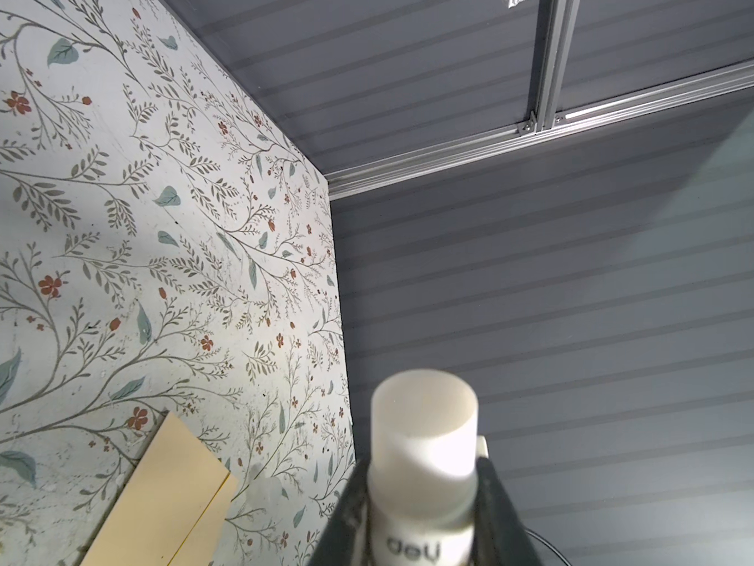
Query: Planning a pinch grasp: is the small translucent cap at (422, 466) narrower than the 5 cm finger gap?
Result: Yes.
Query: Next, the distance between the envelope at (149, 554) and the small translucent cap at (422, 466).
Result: 31.3 cm.
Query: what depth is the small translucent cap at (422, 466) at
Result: 7.2 cm.
